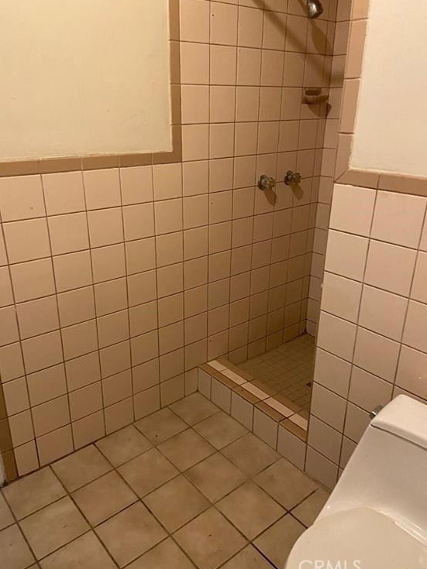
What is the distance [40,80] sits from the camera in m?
1.40

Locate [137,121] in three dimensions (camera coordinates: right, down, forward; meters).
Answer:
(-0.28, -0.60, 1.65)

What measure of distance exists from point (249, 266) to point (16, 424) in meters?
1.24

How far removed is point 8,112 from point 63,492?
1341mm

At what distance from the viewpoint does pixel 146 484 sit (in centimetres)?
173

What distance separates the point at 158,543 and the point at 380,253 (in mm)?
1178

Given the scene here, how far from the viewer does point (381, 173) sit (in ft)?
4.09

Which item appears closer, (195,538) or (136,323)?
(195,538)

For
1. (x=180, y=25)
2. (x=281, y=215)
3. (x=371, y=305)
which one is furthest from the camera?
(x=281, y=215)

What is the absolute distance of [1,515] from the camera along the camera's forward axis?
1.58m

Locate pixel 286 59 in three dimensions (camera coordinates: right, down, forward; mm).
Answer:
(329, -1015, 2024)

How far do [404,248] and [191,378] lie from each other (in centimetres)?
130

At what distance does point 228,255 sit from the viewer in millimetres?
2132

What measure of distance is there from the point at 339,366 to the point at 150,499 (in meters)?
0.85

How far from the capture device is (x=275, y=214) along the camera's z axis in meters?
2.27

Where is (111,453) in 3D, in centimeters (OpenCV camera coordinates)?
(-42, 70, 187)

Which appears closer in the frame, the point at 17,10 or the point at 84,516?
the point at 17,10

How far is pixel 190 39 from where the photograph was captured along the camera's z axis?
1.69m

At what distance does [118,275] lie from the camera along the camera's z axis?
1.78m

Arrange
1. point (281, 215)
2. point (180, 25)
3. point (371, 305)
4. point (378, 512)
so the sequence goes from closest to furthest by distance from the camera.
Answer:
point (378, 512) → point (371, 305) → point (180, 25) → point (281, 215)

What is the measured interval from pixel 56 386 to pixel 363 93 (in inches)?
57.6

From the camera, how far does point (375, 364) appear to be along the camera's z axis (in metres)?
1.40

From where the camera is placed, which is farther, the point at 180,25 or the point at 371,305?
the point at 180,25
